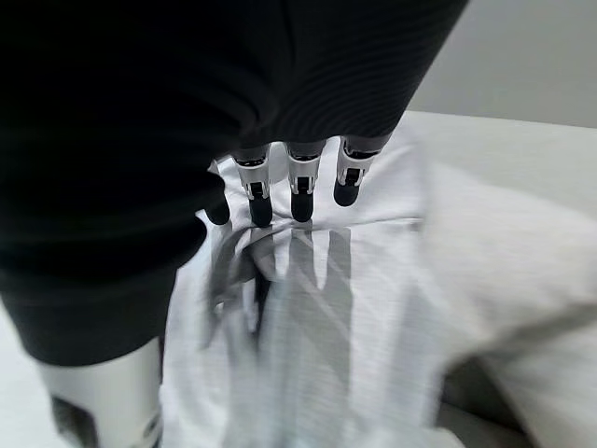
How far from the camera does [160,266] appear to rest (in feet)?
0.214

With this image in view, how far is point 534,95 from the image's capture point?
0.373 m

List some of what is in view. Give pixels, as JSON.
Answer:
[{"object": "cloth", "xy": [317, 327]}]

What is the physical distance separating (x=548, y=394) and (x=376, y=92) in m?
0.238

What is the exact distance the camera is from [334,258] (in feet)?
0.759

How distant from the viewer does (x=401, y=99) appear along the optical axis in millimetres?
86

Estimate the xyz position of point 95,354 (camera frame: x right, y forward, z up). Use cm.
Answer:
(-4.3, 6.7, -2.6)

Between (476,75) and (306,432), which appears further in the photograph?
(476,75)

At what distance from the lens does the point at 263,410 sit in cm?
18.6

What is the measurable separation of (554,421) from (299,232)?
8.24 inches

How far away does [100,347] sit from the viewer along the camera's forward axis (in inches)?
2.62

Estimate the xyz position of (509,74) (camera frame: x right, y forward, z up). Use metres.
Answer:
(0.291, 0.379, 0.211)

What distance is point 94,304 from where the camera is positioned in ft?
0.199

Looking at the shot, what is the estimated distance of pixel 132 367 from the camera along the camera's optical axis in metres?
0.074

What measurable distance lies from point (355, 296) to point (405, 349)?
0.153 ft

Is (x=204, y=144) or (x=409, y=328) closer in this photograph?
(x=204, y=144)
